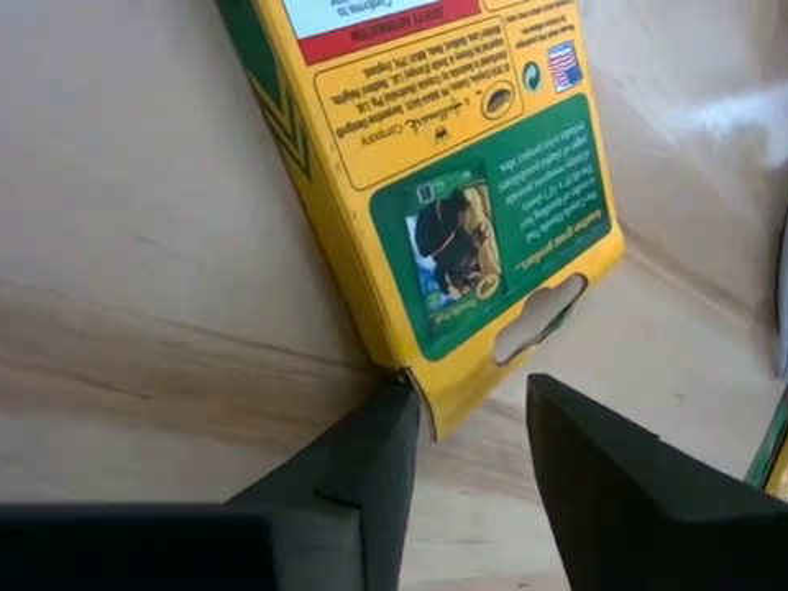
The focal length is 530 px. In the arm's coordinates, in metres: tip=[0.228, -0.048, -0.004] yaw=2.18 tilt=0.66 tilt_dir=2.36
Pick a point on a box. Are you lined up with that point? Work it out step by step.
Box: at (426, 97)
Spot straight below the gripper: (470, 392)
Offset right in the picture ≈ -0.012 m
Offset up in the picture ≈ 0.057 m
Picture right, in the arm's axes = (cos(yaw), sin(yaw)) = (cos(2.18), sin(2.18)) = (-0.572, 0.820)
Picture up, in the arm's axes = (-sin(yaw), cos(yaw)) = (-0.820, -0.572)
Move = offset right × picture right + offset up × picture up = -0.012 × (-0.572, 0.820) + 0.057 × (-0.820, -0.572) = (-0.040, -0.042) m
Goal = tip + move = (0.228, -0.048) + (-0.040, -0.042) = (0.188, -0.090) m
Distance to move = √((-0.040)² + (-0.042)²) = 0.058 m
Lined up (within 0.02 m)? 0.058 ≥ 0.02, so no
